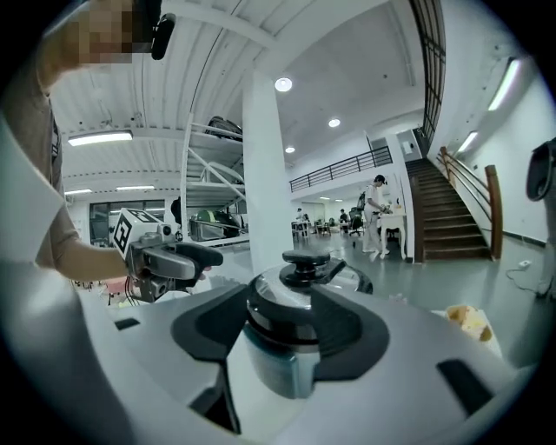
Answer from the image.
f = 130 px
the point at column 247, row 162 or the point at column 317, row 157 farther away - The point at column 317, row 157.
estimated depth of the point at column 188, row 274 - 13.7 cm.
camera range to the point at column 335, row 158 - 606.2 cm.
